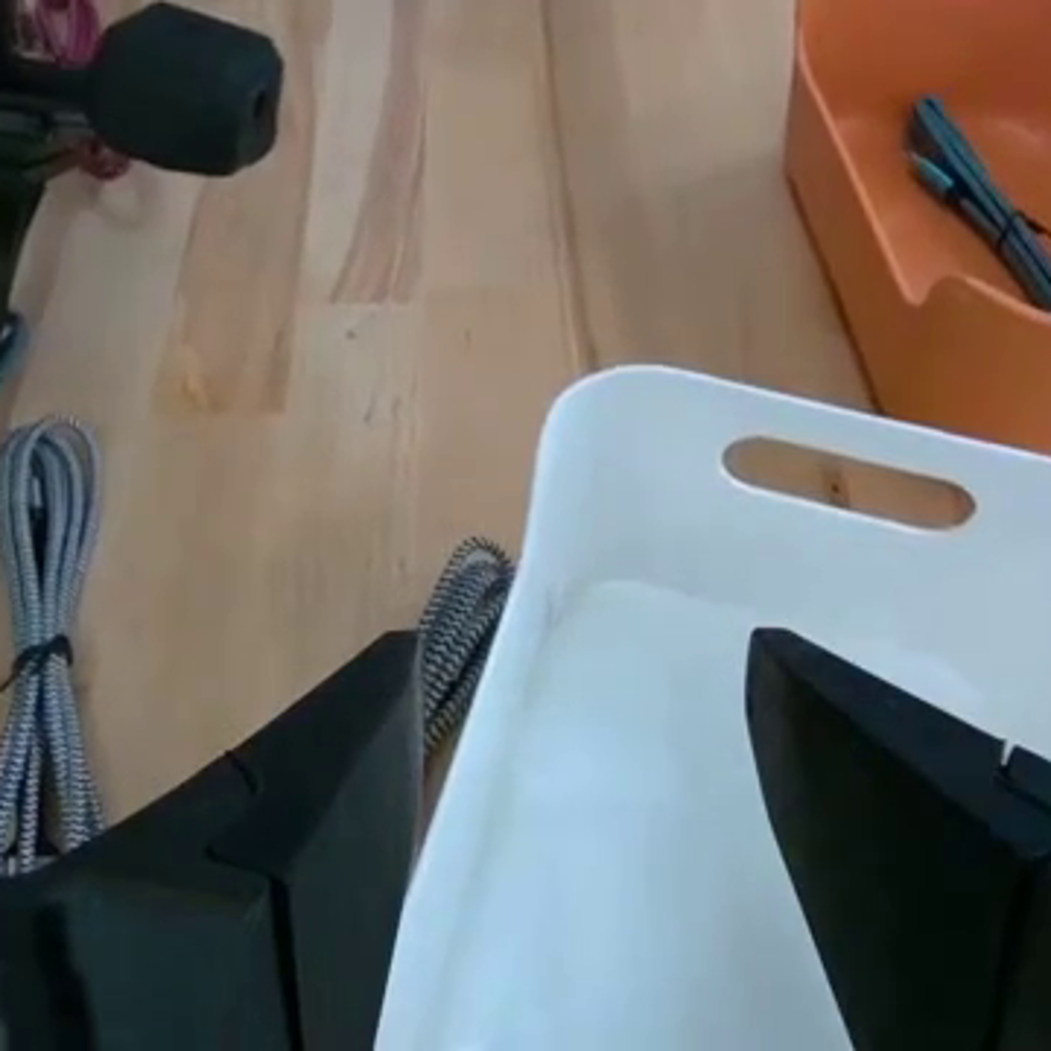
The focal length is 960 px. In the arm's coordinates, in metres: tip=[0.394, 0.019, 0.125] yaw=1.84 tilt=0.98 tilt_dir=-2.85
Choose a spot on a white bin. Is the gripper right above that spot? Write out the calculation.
White bin: at (602, 932)
Spot straight below the gripper: (580, 940)
Offset right in the picture: about 0.006 m
Offset up in the picture: about 0.002 m
Picture right, in the arm's axes = (cos(yaw), sin(yaw)) = (cos(1.84), sin(1.84)) = (-0.266, 0.964)
Picture up, in the arm's axes = (-sin(yaw), cos(yaw)) = (-0.964, -0.266)
Move = offset right * picture right + offset up * picture up = 0.006 * (-0.266, 0.964) + 0.002 * (-0.964, -0.266) = (-0.004, 0.005) m
Goal = tip + move = (0.394, 0.019) + (-0.004, 0.005) = (0.390, 0.024) m
Length of the move = sqrt((-0.004)^2 + 0.005^2) = 0.006 m
Lined up (within 0.02 m)? 0.006 < 0.02, so yes
